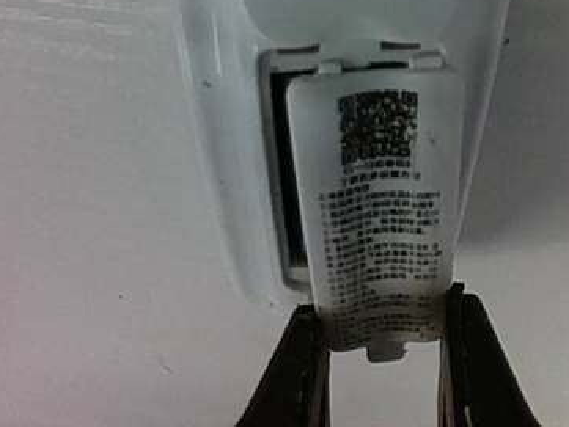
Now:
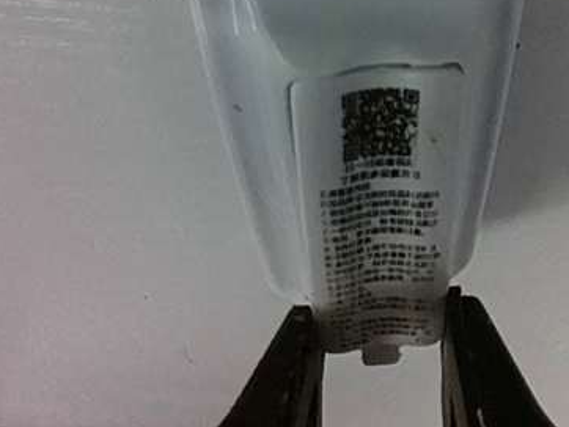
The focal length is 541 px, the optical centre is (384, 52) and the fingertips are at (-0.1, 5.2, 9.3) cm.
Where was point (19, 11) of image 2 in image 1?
out of view
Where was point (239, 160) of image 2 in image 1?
[207, 144]
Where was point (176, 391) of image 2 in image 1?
[155, 400]
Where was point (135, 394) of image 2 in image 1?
[115, 402]
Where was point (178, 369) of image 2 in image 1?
[155, 377]
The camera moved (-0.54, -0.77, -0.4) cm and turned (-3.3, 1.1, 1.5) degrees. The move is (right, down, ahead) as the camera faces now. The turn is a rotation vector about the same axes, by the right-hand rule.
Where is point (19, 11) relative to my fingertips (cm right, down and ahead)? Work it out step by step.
In image 1: out of view, so can't triangulate
Estimated depth ≈ 8.0 cm
Right of the camera ≈ -6.4 cm
Down from the camera ≈ -0.7 cm
From the fingertips = (right, down, depth) - fingertips = (-6.4, -0.7, 8.0) - (-0.1, 5.2, 9.3) = (-6.3, -5.9, -1.3) cm
Between the fingers? no
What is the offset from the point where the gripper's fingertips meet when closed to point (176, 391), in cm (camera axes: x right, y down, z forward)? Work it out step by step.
In image 1: (155, 400)
Lens distortion: too large to triangulate
Estimated depth ≈ 19.1 cm
Right of the camera ≈ -9.0 cm
Down from the camera ≈ 14.7 cm
From the fingertips = (right, down, depth) - fingertips = (-9.0, 14.7, 19.1) - (-0.1, 5.2, 9.3) = (-8.9, 9.5, 9.8) cm
Between the fingers? no
